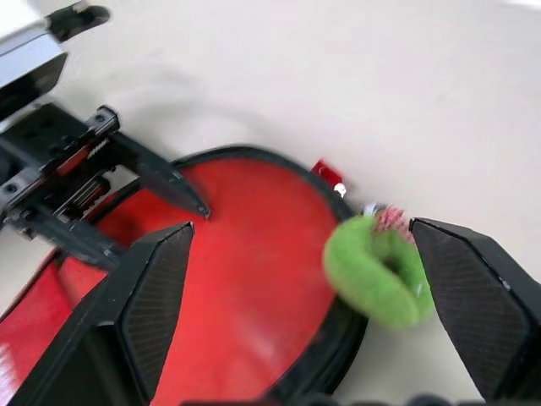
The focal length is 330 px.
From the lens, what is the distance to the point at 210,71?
314 millimetres

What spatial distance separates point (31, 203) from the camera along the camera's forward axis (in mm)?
164

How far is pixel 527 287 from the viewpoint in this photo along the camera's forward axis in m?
0.064

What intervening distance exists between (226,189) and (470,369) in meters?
0.158

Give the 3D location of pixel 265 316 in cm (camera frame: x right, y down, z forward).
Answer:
(0.0, 5.6, 16.3)

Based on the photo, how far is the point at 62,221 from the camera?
171 millimetres

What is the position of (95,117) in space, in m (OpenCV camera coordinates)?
(-0.093, -0.047, 0.181)

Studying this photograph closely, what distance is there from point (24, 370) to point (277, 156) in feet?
0.626

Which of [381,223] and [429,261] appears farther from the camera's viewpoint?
[381,223]

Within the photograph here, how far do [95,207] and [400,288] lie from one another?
0.182 m

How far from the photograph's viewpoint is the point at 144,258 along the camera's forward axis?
74 mm

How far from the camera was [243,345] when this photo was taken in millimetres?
159

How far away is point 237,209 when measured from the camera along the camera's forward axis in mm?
199

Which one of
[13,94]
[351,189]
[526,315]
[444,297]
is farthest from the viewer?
[351,189]

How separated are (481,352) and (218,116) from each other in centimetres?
24.6

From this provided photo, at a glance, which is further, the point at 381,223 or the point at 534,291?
the point at 381,223

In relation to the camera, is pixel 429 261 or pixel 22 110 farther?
pixel 22 110

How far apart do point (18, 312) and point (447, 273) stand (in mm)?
230

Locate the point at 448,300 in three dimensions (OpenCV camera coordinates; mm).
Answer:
(46, 25, 83)

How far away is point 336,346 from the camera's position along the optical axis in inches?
5.92

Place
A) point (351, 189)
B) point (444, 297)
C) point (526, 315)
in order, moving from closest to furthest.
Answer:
1. point (526, 315)
2. point (444, 297)
3. point (351, 189)

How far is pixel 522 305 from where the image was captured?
0.061 m

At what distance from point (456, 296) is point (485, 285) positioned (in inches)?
0.46
